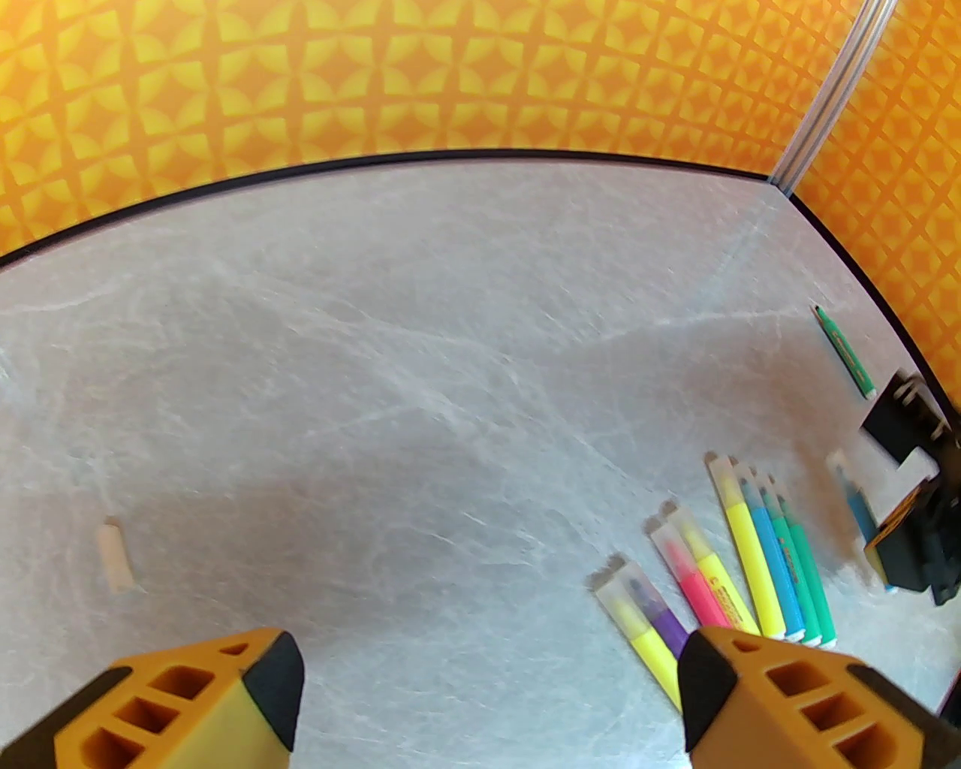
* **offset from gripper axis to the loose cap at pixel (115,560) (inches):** 7.5 left and 3.6 down
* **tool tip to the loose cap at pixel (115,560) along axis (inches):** 3.8
